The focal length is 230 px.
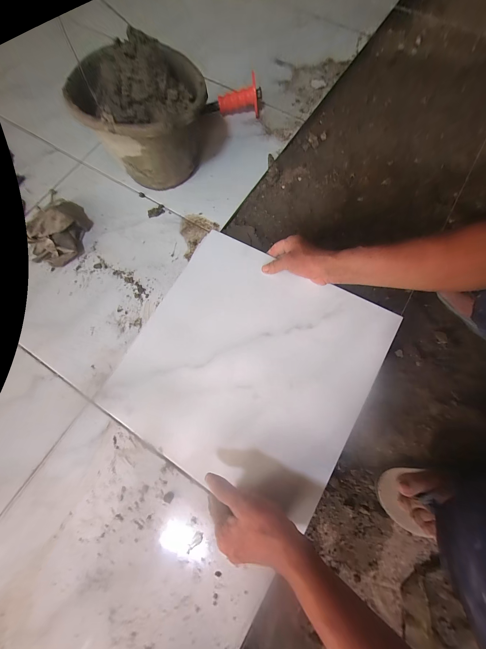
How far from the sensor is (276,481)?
34.4 cm

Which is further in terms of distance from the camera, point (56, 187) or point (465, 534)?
point (56, 187)

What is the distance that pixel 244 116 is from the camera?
1.950ft

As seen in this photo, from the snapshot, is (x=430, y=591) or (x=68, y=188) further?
(x=68, y=188)

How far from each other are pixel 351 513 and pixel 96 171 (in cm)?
89.0

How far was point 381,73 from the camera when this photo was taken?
26.74 inches

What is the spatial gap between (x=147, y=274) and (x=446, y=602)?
28.20 inches

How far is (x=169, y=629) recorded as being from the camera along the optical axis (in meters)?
0.32

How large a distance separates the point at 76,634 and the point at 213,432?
12.66 inches

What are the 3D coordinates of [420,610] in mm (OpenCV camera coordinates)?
(258, 415, 336)

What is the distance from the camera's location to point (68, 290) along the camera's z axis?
47.2cm

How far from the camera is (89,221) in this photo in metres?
0.51

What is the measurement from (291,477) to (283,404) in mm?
101

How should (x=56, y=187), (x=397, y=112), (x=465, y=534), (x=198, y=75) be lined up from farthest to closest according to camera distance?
1. (x=397, y=112)
2. (x=56, y=187)
3. (x=198, y=75)
4. (x=465, y=534)

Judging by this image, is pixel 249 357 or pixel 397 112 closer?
pixel 249 357

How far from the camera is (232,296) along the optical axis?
444mm

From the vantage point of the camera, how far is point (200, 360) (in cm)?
40.9

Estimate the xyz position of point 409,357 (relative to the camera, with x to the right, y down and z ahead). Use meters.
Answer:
(0.317, 0.062, 0.441)

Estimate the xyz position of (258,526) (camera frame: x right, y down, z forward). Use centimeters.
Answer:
(1.8, 23.2, 26.6)

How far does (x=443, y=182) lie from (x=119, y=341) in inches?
32.00

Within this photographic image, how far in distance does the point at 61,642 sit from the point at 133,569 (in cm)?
12.0

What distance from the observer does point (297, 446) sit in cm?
35.4

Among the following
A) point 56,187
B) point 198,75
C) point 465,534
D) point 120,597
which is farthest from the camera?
point 56,187
